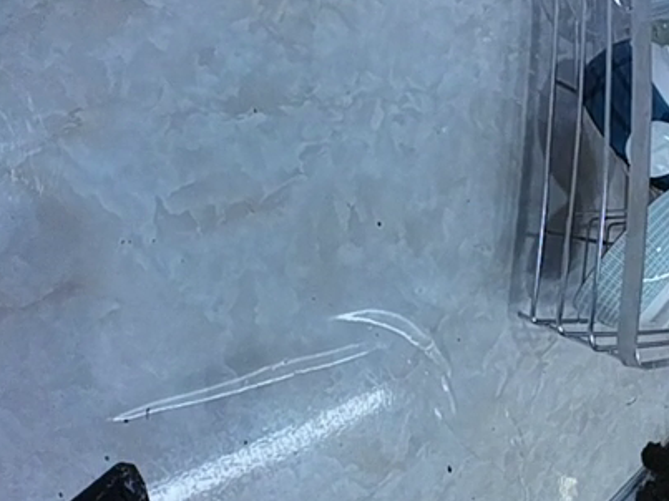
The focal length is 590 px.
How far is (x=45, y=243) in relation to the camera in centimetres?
23.9

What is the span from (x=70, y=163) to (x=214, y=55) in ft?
0.29

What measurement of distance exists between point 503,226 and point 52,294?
0.951ft

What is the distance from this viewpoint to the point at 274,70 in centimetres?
29.4

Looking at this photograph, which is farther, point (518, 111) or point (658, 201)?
point (518, 111)

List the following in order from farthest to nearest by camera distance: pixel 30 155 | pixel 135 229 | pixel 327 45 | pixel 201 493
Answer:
1. pixel 327 45
2. pixel 201 493
3. pixel 135 229
4. pixel 30 155

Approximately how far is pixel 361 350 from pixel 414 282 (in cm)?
5.4

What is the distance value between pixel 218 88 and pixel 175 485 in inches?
7.89

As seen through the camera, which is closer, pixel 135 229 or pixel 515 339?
pixel 135 229

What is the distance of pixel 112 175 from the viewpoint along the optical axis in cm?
25.4

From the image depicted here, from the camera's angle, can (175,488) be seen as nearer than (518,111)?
Yes

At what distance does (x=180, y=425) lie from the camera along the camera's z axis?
10.95 inches

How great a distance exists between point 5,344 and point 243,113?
0.16 meters

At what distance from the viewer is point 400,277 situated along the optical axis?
349mm

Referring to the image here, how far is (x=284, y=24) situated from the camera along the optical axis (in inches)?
11.60

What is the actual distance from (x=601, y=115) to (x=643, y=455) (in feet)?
1.33

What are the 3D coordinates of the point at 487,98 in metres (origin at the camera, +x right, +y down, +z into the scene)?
(0.103, -0.103, 0.381)

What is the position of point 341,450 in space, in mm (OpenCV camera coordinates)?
(3, 118, 333)

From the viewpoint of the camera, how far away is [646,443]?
55.2 centimetres

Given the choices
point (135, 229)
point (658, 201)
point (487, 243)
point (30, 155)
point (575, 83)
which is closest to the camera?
point (30, 155)

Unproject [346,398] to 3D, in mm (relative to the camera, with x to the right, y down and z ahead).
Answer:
(6, 86, 332)

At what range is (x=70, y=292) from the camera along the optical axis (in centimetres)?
24.7

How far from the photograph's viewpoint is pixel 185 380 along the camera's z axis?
0.28 m
